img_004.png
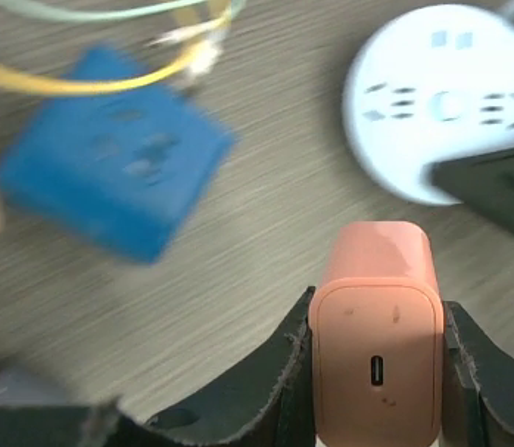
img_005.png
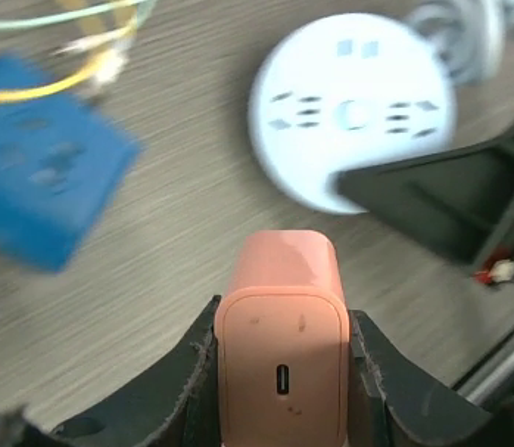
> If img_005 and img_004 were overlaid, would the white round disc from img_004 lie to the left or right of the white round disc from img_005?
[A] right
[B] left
[A] right
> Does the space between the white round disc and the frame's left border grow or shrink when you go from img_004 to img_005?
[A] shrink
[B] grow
[A] shrink
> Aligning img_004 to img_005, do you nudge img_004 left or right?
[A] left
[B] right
[A] left
